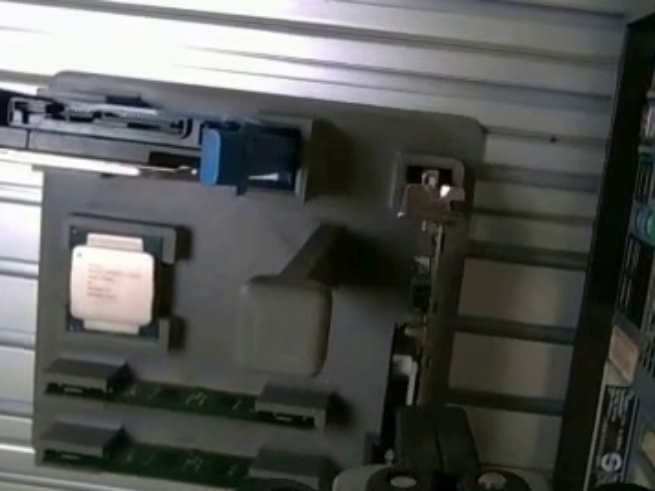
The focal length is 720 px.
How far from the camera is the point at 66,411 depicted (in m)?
0.39

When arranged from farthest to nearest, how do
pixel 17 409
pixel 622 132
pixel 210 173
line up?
pixel 17 409 → pixel 622 132 → pixel 210 173

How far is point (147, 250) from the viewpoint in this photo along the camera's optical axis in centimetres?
36.6

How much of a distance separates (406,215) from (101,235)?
7.40 inches

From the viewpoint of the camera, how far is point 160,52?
1.201 ft

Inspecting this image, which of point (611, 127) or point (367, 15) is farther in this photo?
point (367, 15)

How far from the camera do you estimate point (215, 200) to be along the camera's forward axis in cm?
36.8

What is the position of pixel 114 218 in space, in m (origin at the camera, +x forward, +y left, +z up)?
(0.372, 0.107, 0.014)

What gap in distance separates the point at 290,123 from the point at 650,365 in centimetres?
18.5

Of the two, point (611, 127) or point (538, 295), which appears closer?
point (611, 127)

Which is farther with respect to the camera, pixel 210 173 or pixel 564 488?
pixel 564 488

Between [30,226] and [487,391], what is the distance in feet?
0.83

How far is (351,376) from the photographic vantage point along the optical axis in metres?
0.38

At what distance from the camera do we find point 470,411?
1.242 ft

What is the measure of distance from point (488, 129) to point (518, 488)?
0.27 metres

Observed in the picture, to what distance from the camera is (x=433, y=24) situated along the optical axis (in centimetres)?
34.9

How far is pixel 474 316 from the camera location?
370 millimetres

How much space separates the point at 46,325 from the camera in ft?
1.27

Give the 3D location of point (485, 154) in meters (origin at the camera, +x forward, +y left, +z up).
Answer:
(0.356, -0.079, 0.045)

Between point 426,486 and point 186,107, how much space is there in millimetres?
290

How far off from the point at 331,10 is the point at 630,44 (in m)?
0.14

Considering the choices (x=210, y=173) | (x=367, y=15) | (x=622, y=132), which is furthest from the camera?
(x=367, y=15)

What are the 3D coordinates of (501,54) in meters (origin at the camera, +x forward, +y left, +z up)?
(0.348, -0.086, 0.094)
